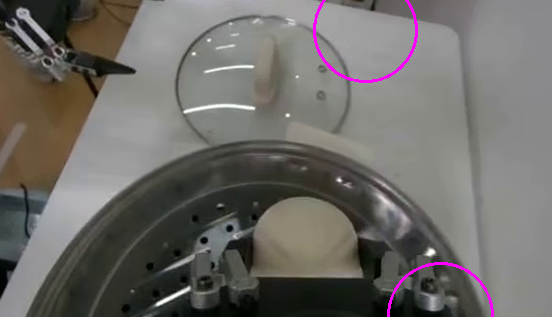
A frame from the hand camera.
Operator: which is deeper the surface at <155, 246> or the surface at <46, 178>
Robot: The more distant is the surface at <46, 178>.
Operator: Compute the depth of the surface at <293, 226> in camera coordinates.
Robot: The camera is 22.6 centimetres from the surface at <293, 226>.
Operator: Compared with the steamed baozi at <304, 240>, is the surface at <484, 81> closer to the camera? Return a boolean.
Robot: false
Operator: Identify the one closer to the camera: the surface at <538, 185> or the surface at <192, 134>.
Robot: That's the surface at <538, 185>.
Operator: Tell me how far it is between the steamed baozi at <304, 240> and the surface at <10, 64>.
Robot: roughly 179.8 centimetres
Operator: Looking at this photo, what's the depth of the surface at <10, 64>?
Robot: It's roughly 151.9 centimetres from the lens.
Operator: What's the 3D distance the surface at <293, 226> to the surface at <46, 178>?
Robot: I get 137.1 centimetres.
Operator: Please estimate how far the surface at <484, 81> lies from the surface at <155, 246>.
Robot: Estimated: 55.6 centimetres.
